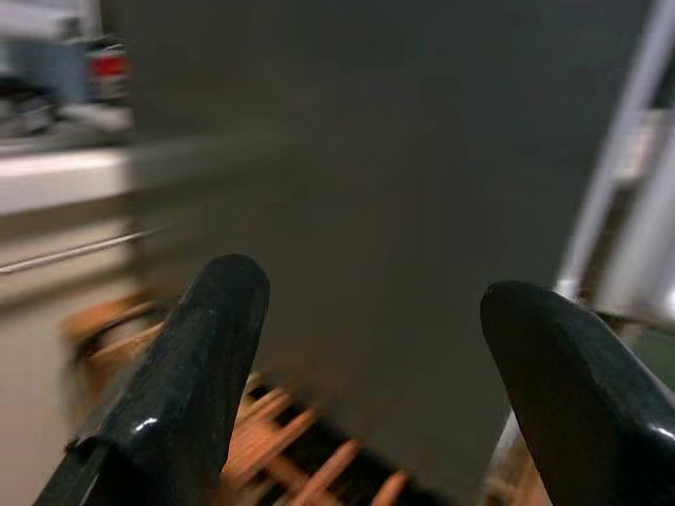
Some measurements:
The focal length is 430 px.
**Question:** Which is at a greater distance from the camera, point (262, 308) or point (367, 450)?
**Answer:** Point (367, 450)

**Question:** What depth would a depth sensor at the camera report for point (600, 190)? No need to be exact.
**Answer:** 19 cm

**Question:** Give me the range from the camera to point (556, 300). No need to be exact.
**Answer:** 8 cm

**Question:** From the camera, how far is point (578, 256)? No need to be exact.
**Answer:** 20 cm

**Question:** From the camera, how far is point (643, 83)? No need to be exact.
**Answer:** 17 cm

**Question:** From this vantage point, how far off is point (57, 190)? No need to be exact.
**Answer:** 38 cm

